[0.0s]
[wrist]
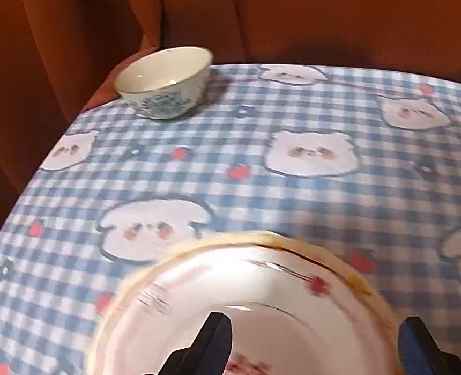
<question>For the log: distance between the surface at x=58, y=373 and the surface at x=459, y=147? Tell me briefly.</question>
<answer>Somewhere around 484 mm.</answer>
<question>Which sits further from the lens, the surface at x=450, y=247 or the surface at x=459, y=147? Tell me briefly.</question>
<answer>That would be the surface at x=459, y=147.</answer>
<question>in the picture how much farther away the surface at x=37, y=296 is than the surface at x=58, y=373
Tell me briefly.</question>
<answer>Depth difference is 56 mm.</answer>
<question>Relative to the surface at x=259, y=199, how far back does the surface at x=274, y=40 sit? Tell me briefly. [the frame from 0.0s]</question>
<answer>I'd say 162 mm.</answer>
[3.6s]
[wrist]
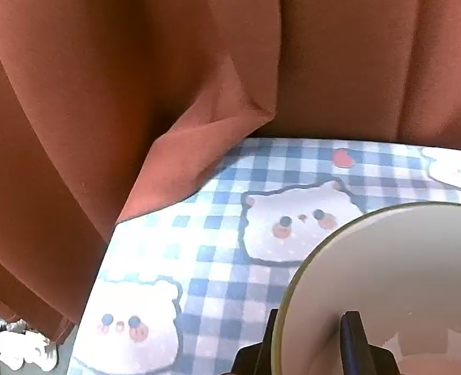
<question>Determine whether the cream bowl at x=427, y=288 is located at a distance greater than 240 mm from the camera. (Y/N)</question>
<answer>N</answer>
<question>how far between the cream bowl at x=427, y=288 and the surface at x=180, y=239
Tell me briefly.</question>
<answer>That's roughly 196 mm.</answer>
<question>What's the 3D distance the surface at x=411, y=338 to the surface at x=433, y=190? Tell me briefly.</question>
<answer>~185 mm</answer>
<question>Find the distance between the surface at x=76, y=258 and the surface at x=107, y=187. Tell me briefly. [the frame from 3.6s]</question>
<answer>165 mm</answer>
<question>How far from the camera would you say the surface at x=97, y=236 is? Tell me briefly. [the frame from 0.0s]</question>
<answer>Roughly 315 mm.</answer>
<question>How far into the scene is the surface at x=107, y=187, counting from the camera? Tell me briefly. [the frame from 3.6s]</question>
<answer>I'd say 351 mm.</answer>
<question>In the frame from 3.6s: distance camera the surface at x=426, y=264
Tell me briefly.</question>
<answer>About 115 mm.</answer>
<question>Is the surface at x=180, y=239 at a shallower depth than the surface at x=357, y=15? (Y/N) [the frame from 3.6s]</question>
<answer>N</answer>
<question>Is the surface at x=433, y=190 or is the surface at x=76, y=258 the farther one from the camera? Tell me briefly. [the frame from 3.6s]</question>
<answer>The surface at x=76, y=258 lies farther out.</answer>
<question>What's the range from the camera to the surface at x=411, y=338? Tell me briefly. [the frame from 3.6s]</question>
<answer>Estimated at 115 mm.</answer>
